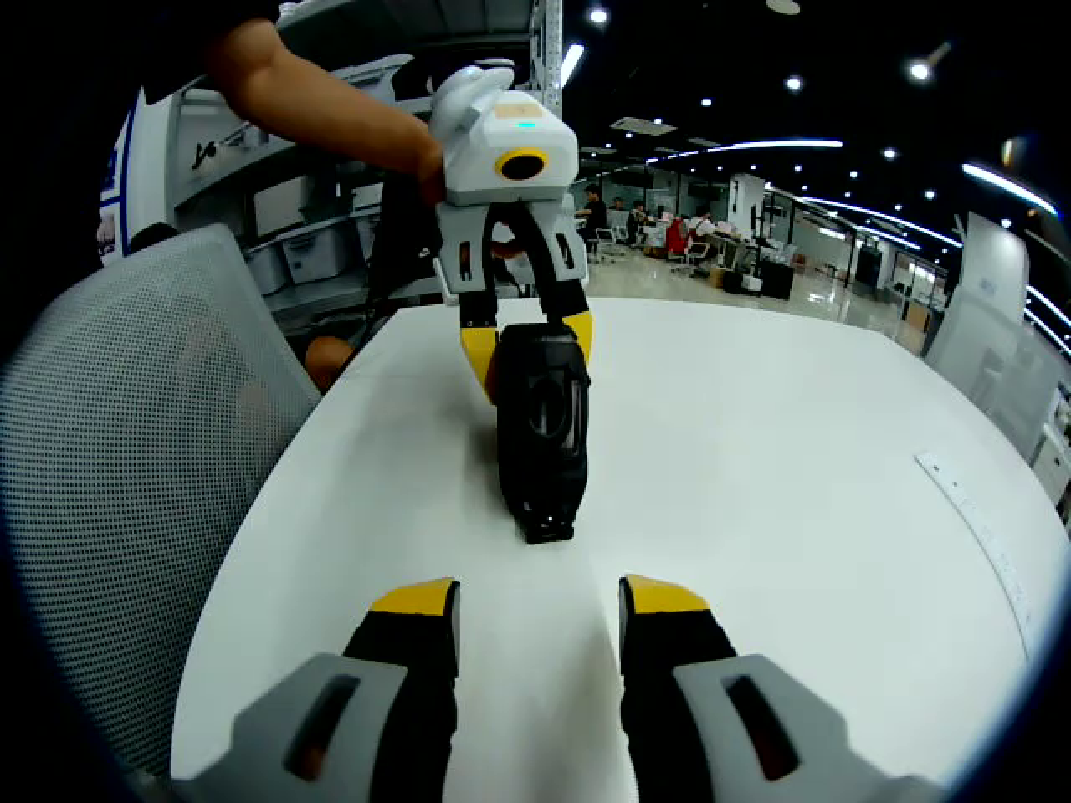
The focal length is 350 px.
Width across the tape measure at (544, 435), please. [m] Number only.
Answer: 0.044
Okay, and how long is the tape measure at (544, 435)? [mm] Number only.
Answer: 105
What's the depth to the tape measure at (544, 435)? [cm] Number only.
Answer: 16.3
